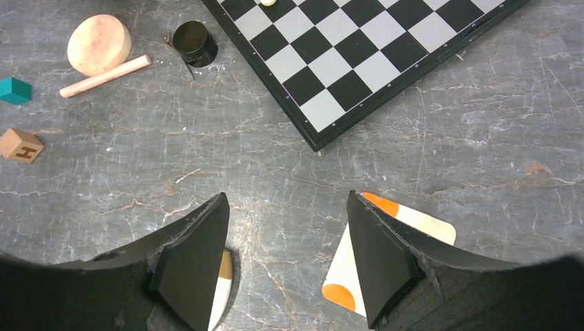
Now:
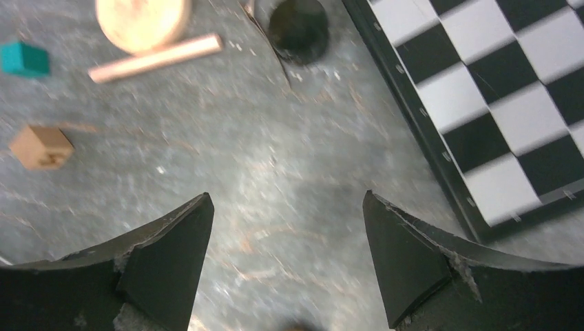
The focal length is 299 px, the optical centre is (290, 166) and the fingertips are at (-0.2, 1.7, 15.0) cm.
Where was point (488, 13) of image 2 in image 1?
[298, 16]
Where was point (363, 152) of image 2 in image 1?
[244, 110]
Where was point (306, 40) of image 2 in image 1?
[201, 49]
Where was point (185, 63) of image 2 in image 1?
[126, 76]
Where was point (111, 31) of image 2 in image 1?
[76, 63]
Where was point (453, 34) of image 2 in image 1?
[281, 29]
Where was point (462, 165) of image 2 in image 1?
[298, 101]
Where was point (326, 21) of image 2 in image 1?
[213, 38]
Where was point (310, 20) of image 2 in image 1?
[201, 38]
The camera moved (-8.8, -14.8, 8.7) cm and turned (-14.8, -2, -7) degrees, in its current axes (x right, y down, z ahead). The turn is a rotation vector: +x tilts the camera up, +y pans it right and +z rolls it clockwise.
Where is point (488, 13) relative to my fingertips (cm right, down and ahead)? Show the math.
Same point in image 1: (298, 16)
Lens distortion: small
Corrected for the turn = (298, 16) rotated by (14.8, 2, 7) degrees = (338, -95)
Parallax in x = 338 - 488 = -150 px
Pixels from centre = 338 - 290 = 48 px
Depth = (focal length × move right - pixels from centre × move ahead) / parallax = (299 × (-8.8) - 48 × 8.7) / (-150) = (-2631.2 - 417.6) / (-150) = -3048.8 / (-150) = 20.3 cm
Right of the camera ≈ 13.6 cm
Down from the camera ≈ -10.5 cm
From the fingertips = (right, down, depth) - fingertips = (13.6, -10.5, 20.3) - (-0.2, 1.7, 15.0) = (13.8, -12.2, 5.3) cm
If I closed now, would that point be between the fingertips? no
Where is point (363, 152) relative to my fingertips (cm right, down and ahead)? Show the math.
Same point in image 1: (244, 110)
Lens distortion: small
Corrected for the turn = (244, 110) rotated by (14.8, 2, 7) degrees = (264, 19)
Parallax in y = 19 - 152 = -133 px
Pixels from centre = 19 - 166 = -147 px
Depth = (focal length × move down - pixels from centre × move ahead) / parallax = (299 × (-14.8) - (-147) × 8.7) / (-133) = (-4425.2 - (-1278.9)) / (-133) = -3146.3 / (-133) = 23.7 cm
Right of the camera = (x - centre x) × depth / focal length = (363 - 290) × 23.7 / 299 = 5.8 cm
Down from the camera = (y - centre y) × depth / focal length = (152 - 166) × 23.7 / 299 = -1.1 cm
From the fingertips = (right, down, depth) - fingertips = (5.8, -1.1, 23.7) - (-0.2, 1.7, 15.0) = (6.0, -2.8, 8.7) cm
If I closed now, would that point be between the fingertips? no
